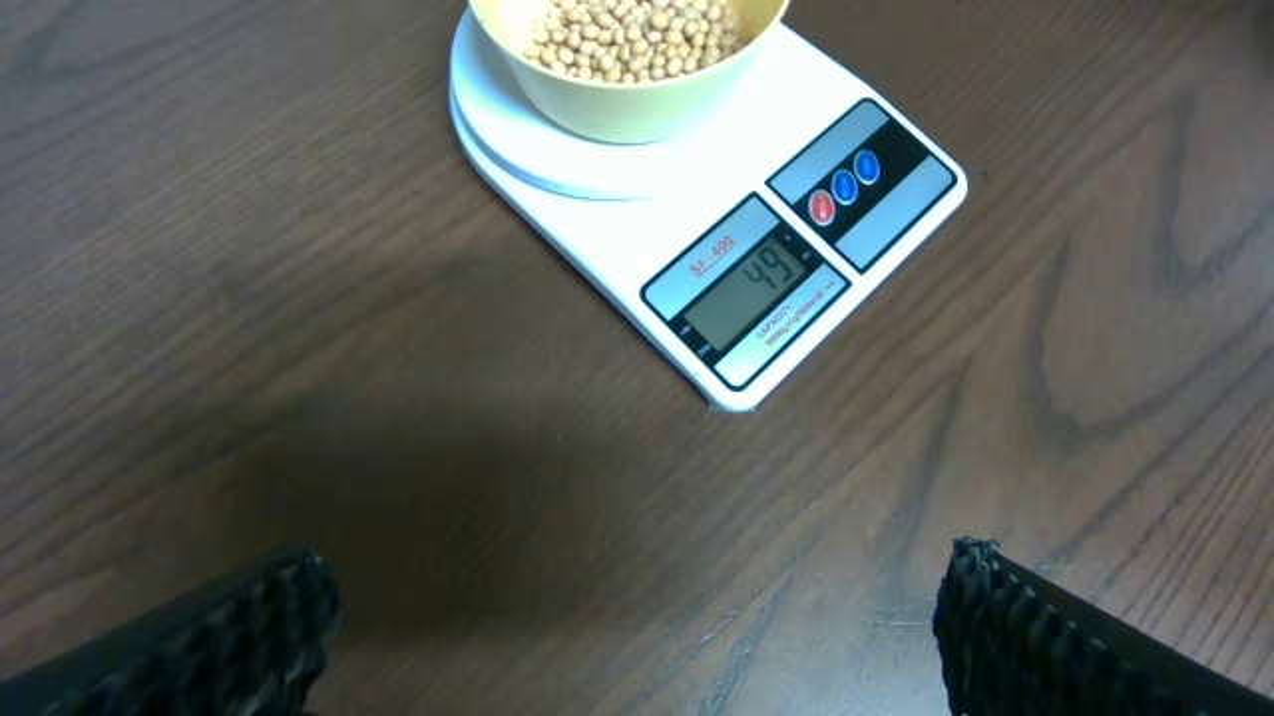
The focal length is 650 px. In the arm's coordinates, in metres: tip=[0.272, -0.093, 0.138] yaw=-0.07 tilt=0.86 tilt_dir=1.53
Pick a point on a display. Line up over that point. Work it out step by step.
Display: pixel (755, 283)
Going straight down, the gripper lands at: (650, 614)
Error right in the image ≈ 0.041 m
Error up in the image ≈ 0.120 m
Image right, in the arm's axes = (cos(yaw), sin(yaw)) = (cos(-0.07), sin(-0.07)) = (0.998, -0.070)
Image up, in the arm's axes = (-sin(yaw), cos(yaw)) = (0.070, 0.998)
Move = error right × image right + error up × image up = 0.041 × (0.998, -0.070) + 0.120 × (0.070, 0.998) = (0.049, 0.117) m
Target = tip + move = (0.272, -0.093) + (0.049, 0.117) = (0.321, 0.024) m
Distance to move = √(0.049² + 0.117²) = 0.127 m
Lined up already (within 0.02 m)? 0.127 ≥ 0.02, so no
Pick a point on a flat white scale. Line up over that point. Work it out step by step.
Flat white scale: pixel (637, 207)
Going straight down, the gripper lands at: (650, 614)
Error right in the image ≈ -0.006 m
Error up in the image ≈ 0.151 m
Image right, in the arm's axes = (cos(yaw), sin(yaw)) = (cos(-0.07), sin(-0.07)) = (0.998, -0.070)
Image up, in the arm's axes = (-sin(yaw), cos(yaw)) = (0.070, 0.998)
Move = error right × image right + error up × image up = -0.006 × (0.998, -0.070) + 0.151 × (0.070, 0.998) = (0.005, 0.151) m
Target = tip + move = (0.272, -0.093) + (0.005, 0.151) = (0.277, 0.058) m
Distance to move = √(0.005² + 0.151²) = 0.151 m
Lined up already (within 0.02 m)? 0.151 ≥ 0.02, so no
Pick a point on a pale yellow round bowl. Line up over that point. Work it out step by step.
Pale yellow round bowl: pixel (620, 96)
Going straight down, the gripper lands at: (650, 614)
Error right in the image ≈ -0.009 m
Error up in the image ≈ 0.156 m
Image right, in the arm's axes = (cos(yaw), sin(yaw)) = (cos(-0.07), sin(-0.07)) = (0.998, -0.070)
Image up, in the arm's axes = (-sin(yaw), cos(yaw)) = (0.070, 0.998)
Move = error right × image right + error up × image up = -0.009 × (0.998, -0.070) + 0.156 × (0.070, 0.998) = (0.002, 0.156) m
Target = tip + move = (0.272, -0.093) + (0.002, 0.156) = (0.274, 0.063) m
Distance to move = √(0.002² + 0.156²) = 0.156 m
Lined up already (within 0.02 m)? 0.156 ≥ 0.02, so no
